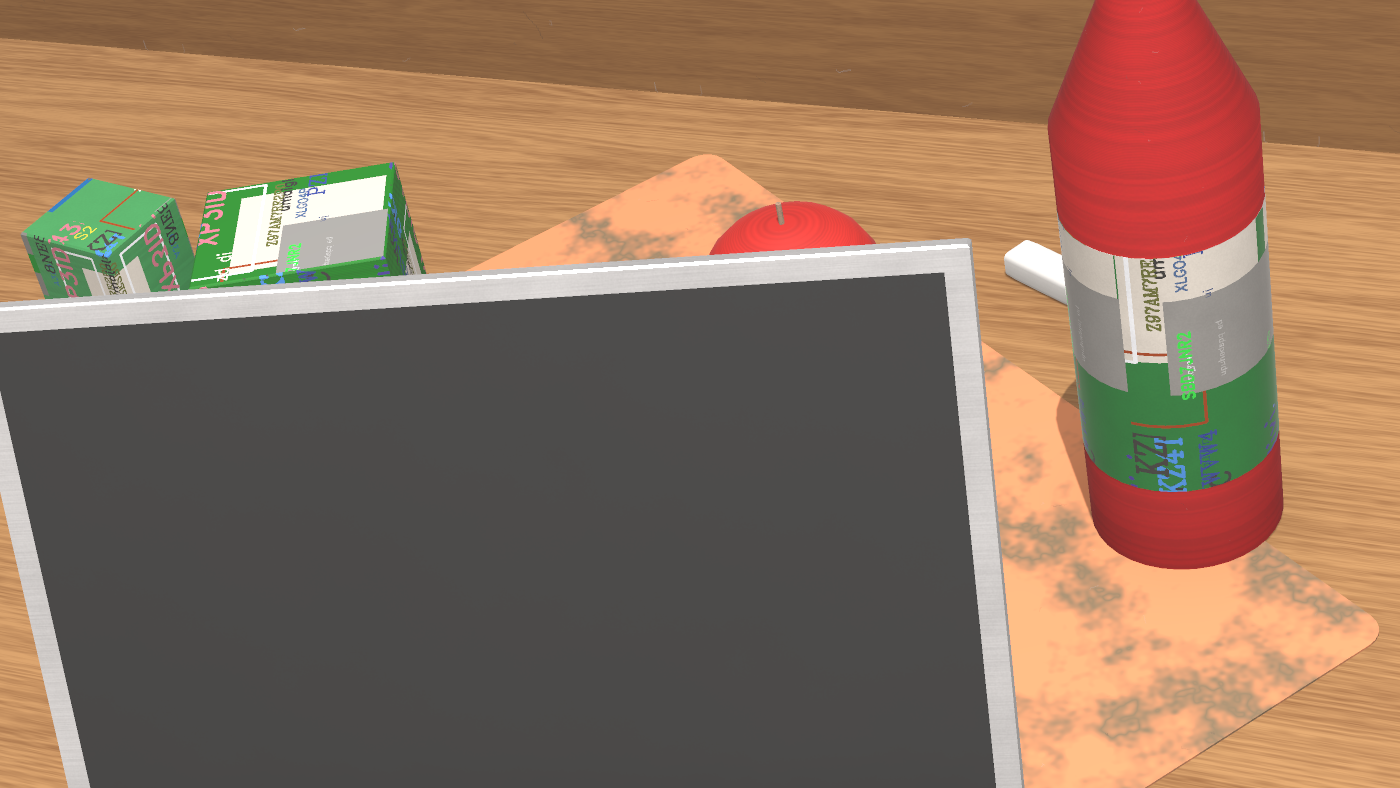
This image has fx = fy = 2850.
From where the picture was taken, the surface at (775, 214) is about 48.0 inches away.
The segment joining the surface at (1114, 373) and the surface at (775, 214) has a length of 8.2 inches.
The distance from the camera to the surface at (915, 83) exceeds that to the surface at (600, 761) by 27.0 inches.
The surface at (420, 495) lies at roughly 39.2 inches from the camera.
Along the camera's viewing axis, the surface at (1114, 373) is 41.9 inches out.
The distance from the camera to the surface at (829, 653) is 39.0 inches.
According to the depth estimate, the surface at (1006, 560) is 44.6 inches from the camera.
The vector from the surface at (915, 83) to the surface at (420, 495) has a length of 30.8 inches.
